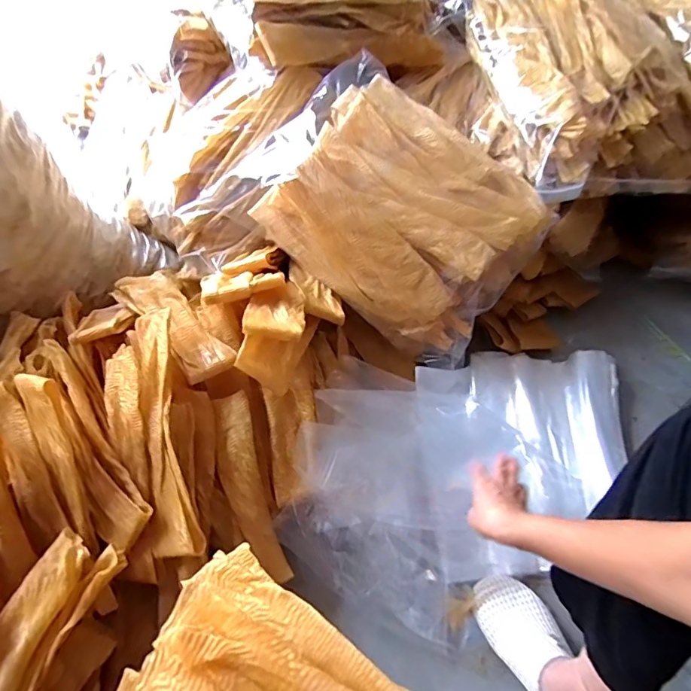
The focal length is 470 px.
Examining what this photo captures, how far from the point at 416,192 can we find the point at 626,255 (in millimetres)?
514

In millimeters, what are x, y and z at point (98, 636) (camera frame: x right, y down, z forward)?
(-306, 361, 587)

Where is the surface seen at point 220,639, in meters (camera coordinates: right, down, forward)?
(-0.078, 0.184, 0.295)

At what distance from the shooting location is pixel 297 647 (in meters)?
0.32

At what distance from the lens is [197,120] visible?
90.3 centimetres

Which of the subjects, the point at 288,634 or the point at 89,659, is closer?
the point at 288,634

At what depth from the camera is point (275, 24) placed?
80.0cm

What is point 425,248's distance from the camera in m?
0.72

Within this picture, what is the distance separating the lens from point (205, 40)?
0.93 metres

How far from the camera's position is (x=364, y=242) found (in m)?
0.72

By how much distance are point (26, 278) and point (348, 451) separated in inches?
22.96

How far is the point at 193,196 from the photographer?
33.34 inches

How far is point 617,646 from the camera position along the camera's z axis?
1.578ft

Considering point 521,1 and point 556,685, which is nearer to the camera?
point 556,685

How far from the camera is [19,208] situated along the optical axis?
0.74 metres

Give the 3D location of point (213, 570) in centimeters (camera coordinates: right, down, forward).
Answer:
(-9.9, 16.8, 35.2)

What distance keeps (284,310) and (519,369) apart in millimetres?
433

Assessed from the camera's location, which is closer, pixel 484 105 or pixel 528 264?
pixel 528 264

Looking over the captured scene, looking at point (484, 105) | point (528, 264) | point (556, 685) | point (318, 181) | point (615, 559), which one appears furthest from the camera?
point (484, 105)

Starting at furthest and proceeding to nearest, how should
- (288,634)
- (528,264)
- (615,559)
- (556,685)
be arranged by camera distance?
1. (528,264)
2. (556,685)
3. (615,559)
4. (288,634)

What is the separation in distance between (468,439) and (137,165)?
0.86 m

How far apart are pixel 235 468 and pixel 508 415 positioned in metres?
0.44

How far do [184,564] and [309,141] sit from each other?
24.93 inches
